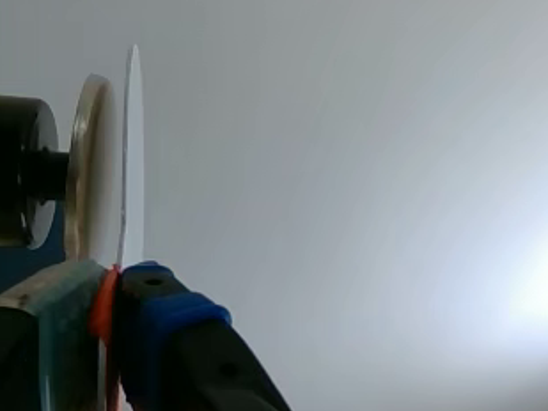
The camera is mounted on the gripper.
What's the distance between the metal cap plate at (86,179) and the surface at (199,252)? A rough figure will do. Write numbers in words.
One hundred sixty-four centimetres.
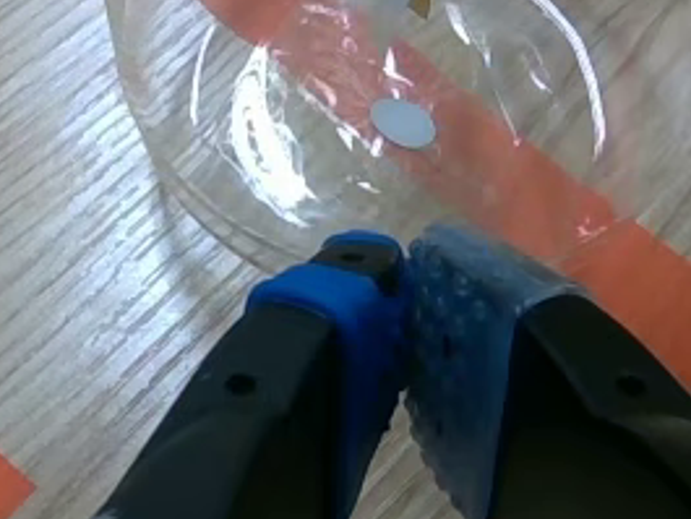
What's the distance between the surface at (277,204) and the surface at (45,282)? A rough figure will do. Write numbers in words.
Four centimetres.
